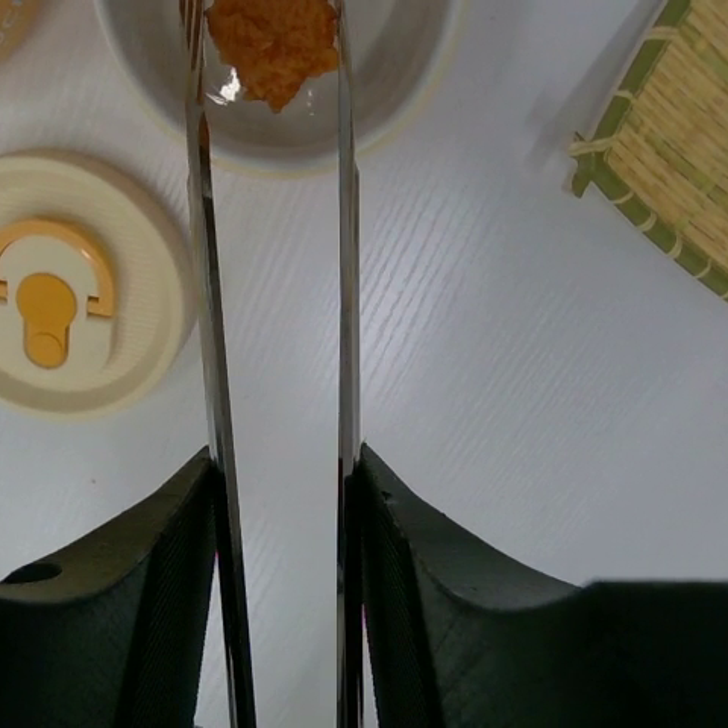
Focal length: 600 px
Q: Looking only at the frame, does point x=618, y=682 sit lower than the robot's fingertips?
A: Yes.
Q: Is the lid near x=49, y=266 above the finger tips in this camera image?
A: Yes.
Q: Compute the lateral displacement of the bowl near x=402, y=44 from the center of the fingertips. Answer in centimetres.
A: Approximately 4.0 centimetres right.
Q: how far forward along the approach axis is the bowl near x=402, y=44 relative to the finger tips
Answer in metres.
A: Something like 0.138 metres.
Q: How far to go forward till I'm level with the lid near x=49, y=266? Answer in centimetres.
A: Approx. 10.8 centimetres.
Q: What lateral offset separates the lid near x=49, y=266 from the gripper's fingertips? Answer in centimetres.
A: My estimate is 9.9 centimetres left.
